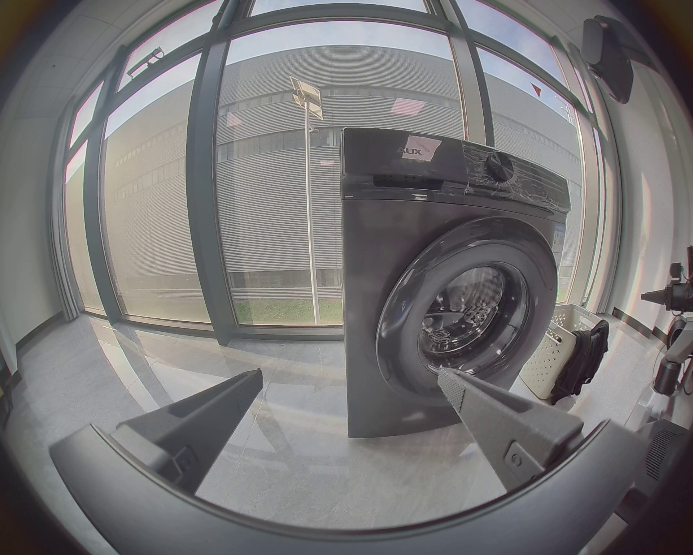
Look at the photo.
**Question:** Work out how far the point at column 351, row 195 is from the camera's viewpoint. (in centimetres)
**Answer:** ~28 centimeters

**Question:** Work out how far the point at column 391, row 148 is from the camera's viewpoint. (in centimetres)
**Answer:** ~26 centimeters

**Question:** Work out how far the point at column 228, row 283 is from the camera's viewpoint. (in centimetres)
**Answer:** ~103 centimeters

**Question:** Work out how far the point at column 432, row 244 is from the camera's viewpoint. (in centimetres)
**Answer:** ~28 centimeters

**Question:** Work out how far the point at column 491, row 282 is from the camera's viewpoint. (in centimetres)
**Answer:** ~37 centimeters

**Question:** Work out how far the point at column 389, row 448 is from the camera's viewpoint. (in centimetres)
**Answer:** ~48 centimeters

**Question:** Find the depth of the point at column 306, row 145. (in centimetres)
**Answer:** ~81 centimeters

